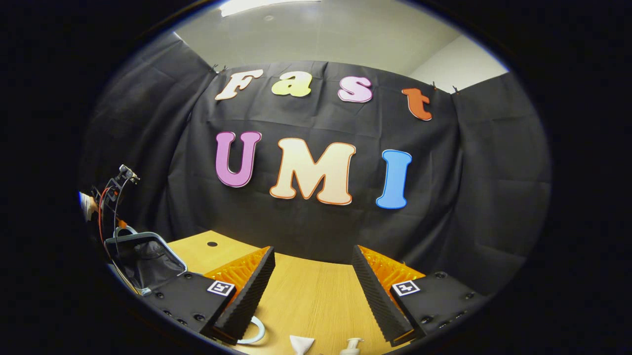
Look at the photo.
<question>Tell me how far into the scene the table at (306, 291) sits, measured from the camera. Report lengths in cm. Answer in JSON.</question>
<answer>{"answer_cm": 45.5}</answer>
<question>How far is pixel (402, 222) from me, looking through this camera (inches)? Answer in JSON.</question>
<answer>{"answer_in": 27.8}</answer>
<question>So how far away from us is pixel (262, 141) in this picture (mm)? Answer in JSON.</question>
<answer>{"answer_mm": 742}</answer>
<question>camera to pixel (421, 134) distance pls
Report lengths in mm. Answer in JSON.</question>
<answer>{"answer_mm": 726}</answer>
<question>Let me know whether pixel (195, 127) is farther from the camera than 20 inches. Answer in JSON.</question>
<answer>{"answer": true}</answer>
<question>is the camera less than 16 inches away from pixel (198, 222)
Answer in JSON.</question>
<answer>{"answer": false}</answer>
